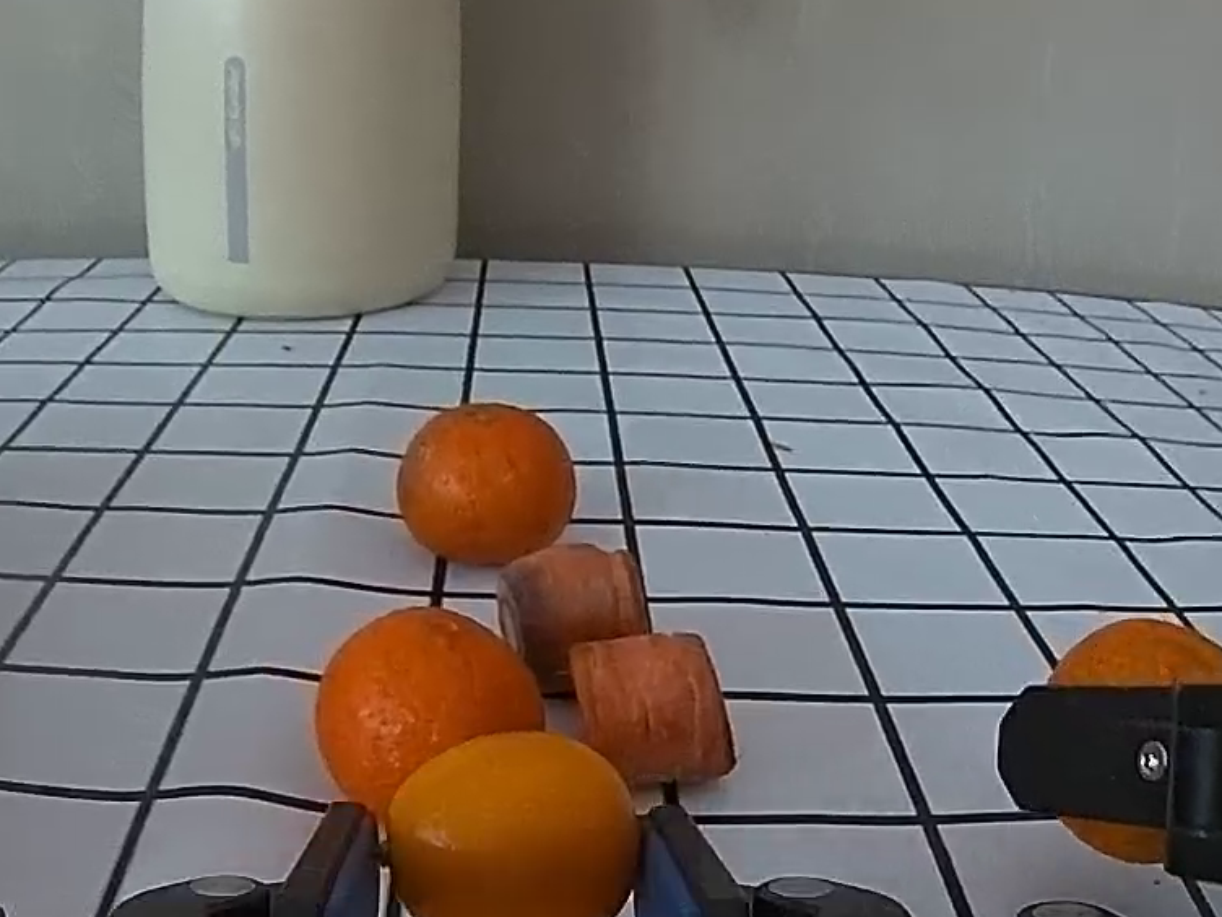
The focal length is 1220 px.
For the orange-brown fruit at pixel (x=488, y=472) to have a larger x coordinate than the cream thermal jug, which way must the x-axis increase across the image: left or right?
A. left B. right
B.
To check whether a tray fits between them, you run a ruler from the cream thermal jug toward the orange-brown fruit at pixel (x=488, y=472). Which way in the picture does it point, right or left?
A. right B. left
A.
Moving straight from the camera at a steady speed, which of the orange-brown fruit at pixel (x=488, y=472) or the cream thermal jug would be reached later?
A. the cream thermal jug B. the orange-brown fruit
A.
